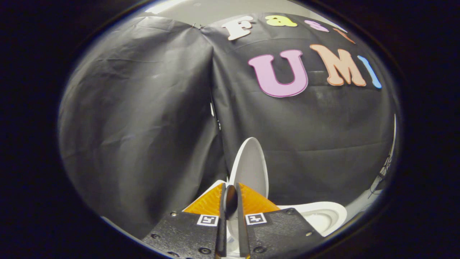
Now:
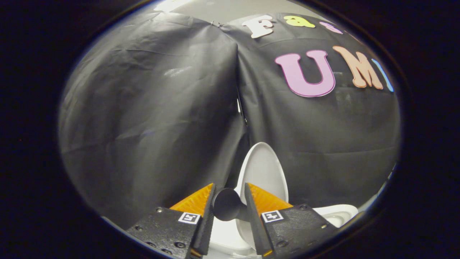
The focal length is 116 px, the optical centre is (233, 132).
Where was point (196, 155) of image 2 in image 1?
[170, 158]
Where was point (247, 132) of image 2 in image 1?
[218, 134]
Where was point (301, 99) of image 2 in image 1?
[273, 100]
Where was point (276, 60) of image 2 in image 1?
[250, 62]
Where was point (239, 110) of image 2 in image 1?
[212, 113]
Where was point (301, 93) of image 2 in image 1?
[272, 93]
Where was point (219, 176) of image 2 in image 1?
[194, 176]
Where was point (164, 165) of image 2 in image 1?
[143, 167]
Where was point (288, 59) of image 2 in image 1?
[261, 60]
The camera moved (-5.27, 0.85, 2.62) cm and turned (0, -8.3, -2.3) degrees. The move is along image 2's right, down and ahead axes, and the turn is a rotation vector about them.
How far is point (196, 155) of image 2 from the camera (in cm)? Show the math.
Same point in image 1: (170, 158)
Lens distortion: too large to triangulate
Depth ≈ 36.0 cm
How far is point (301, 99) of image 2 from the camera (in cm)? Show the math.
Same point in image 1: (273, 100)
Lens distortion: too large to triangulate
Depth ≈ 44.9 cm
